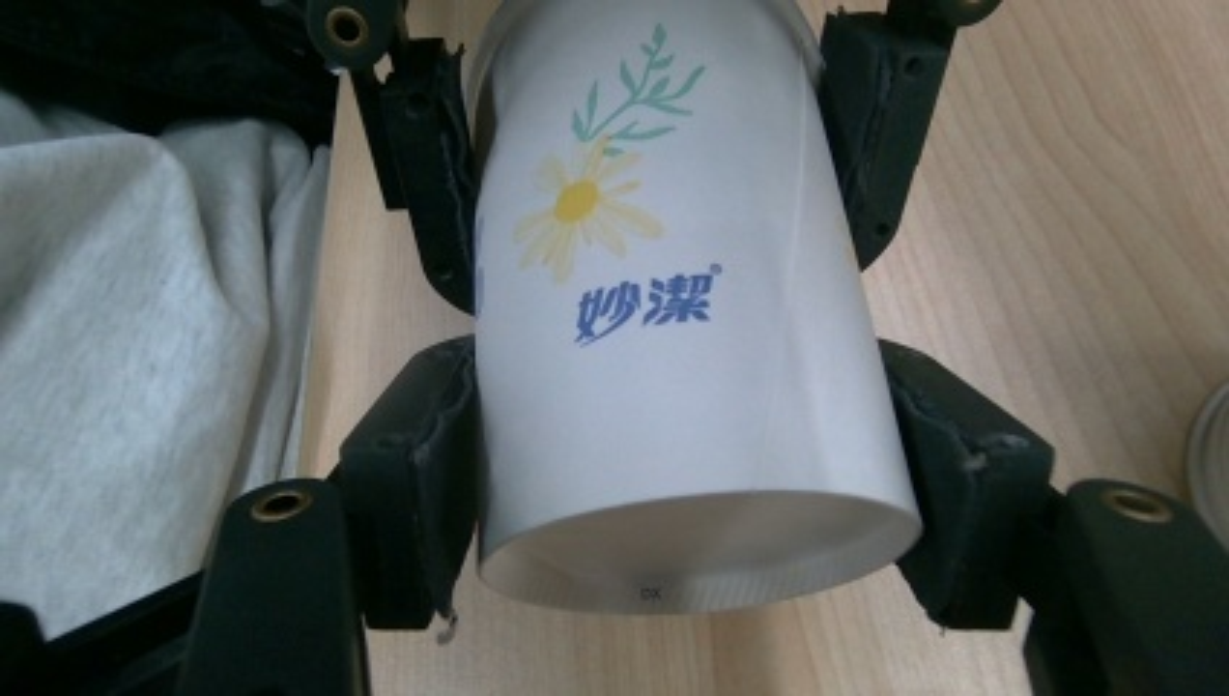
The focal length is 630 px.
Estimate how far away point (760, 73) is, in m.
0.08
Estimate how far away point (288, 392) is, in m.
0.20
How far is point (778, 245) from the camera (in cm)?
7.0
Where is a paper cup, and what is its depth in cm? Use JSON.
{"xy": [697, 477], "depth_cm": 5.9}
